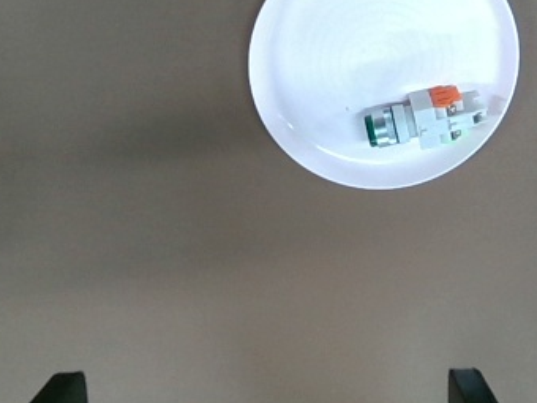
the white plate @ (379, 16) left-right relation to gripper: right
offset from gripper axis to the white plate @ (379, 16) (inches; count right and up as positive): [2, 5]
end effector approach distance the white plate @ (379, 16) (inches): 10
